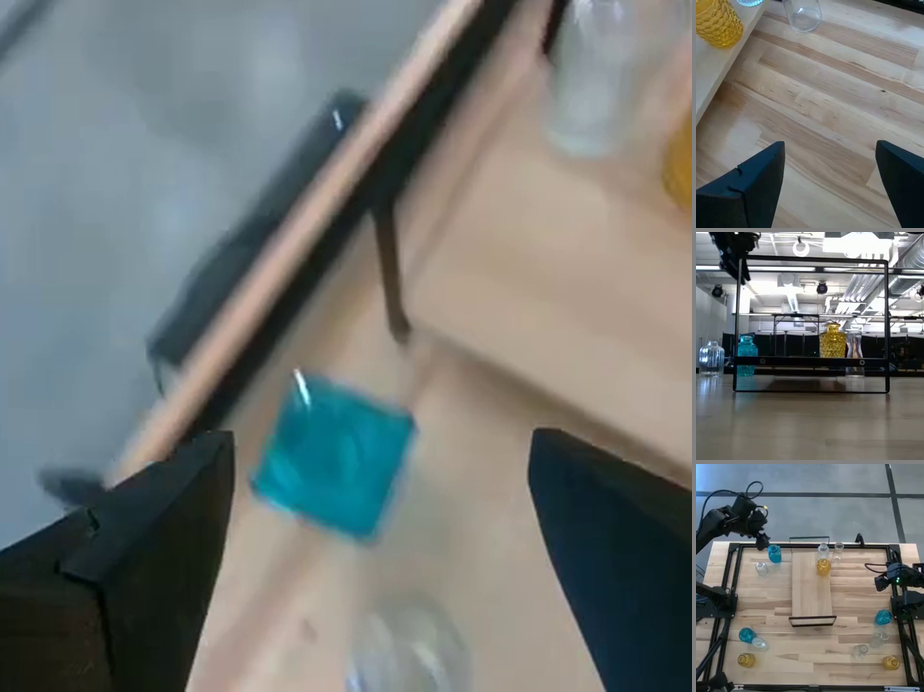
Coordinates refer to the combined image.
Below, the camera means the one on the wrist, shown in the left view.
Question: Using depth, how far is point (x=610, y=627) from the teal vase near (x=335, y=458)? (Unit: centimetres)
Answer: About 23.0 cm, straight-line.

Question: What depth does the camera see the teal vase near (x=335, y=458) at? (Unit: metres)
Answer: 0.308 m or so.

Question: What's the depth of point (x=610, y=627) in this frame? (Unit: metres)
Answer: It's roughly 0.082 m from the lens.

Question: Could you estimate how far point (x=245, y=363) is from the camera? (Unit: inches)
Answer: Maybe 15.9 in.

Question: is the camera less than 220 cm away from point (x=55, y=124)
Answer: Yes.

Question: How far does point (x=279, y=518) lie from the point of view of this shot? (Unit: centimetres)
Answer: 38.8 cm from the camera.

